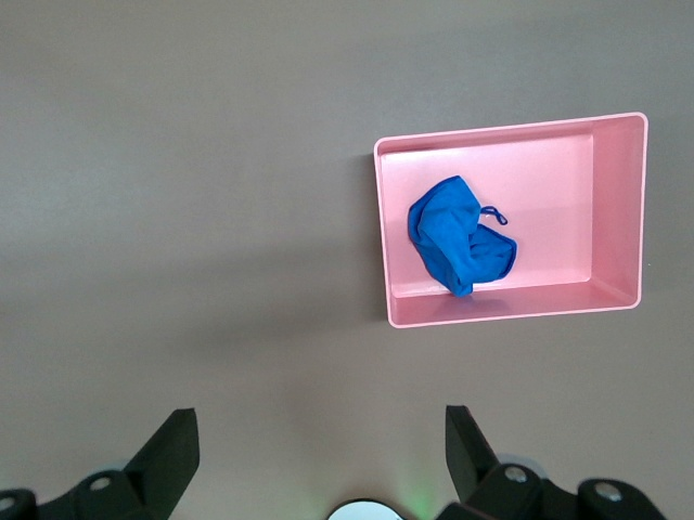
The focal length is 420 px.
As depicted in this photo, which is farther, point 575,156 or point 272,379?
point 272,379

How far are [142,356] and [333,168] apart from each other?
433mm

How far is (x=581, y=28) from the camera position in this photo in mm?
555

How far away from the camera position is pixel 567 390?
26.10 inches

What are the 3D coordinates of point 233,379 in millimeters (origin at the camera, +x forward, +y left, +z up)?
(681, 189, -192)

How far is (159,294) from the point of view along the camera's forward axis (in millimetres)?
655

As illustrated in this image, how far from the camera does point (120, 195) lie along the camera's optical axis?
62.5 cm

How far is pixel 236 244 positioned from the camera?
0.634m

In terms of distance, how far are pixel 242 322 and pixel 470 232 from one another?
1.213ft

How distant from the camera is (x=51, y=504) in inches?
4.15

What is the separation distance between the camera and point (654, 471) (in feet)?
2.252

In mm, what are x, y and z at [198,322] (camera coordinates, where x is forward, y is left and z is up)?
(662, 238, -96)

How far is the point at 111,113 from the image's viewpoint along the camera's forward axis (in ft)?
1.971

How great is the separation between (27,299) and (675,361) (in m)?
1.026

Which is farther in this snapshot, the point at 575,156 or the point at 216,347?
the point at 216,347

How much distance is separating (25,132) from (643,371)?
100.5 cm

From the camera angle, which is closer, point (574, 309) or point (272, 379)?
point (574, 309)
